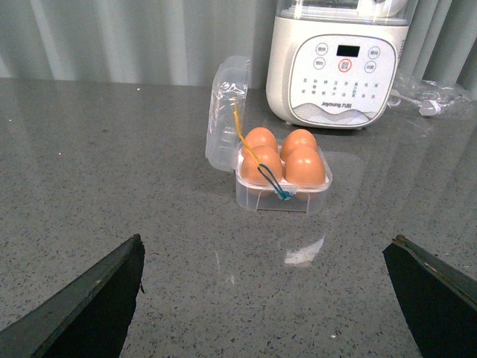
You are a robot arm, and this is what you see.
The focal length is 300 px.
What's the sideways correction so the jaws line up with the smooth orange-brown egg near (299, 138) in metres? Number only. Count left as positive.
Answer: -0.060
How far in front of the tool tip does the smooth orange-brown egg near (299, 138) sit along the gripper's pointing direction, ignoring sideways offset in metres? Number only.
Answer: 0.237
